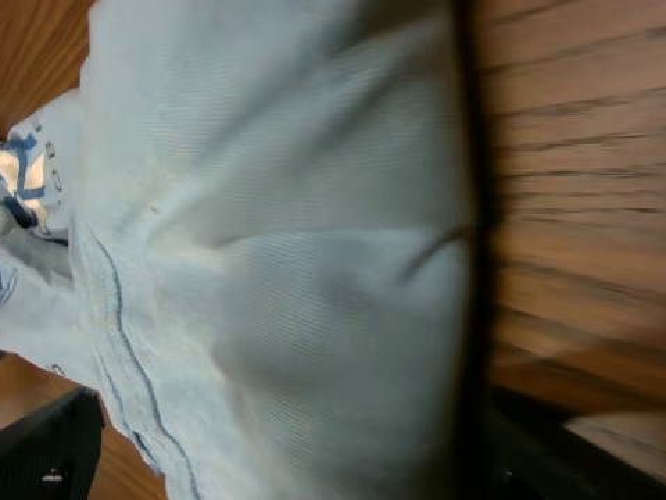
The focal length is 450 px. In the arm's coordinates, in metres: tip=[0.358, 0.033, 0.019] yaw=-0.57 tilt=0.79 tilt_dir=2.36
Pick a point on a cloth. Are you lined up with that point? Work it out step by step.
Cloth: pixel (257, 289)
Where the gripper would land if lowered vertically: (285, 413)
Gap right in the image ≈ -0.007 m
Gap up in the image ≈ 0.026 m
Image right, in the arm's axes = (cos(yaw), sin(yaw)) = (cos(-0.57), sin(-0.57)) = (0.842, -0.540)
Image up, in the arm's axes = (-sin(yaw), cos(yaw)) = (0.540, 0.842)
Move = gap right × image right + gap up × image up = -0.007 × (0.842, -0.540) + 0.026 × (0.540, 0.842) = (0.008, 0.026) m
New position = tip + move = (0.358, 0.033) + (0.008, 0.026) = (0.366, 0.059) m
Length of the move = √(0.008² + 0.026²) = 0.027 m
Lined up (within 0.02 m)? 0.027 ≥ 0.02, so no
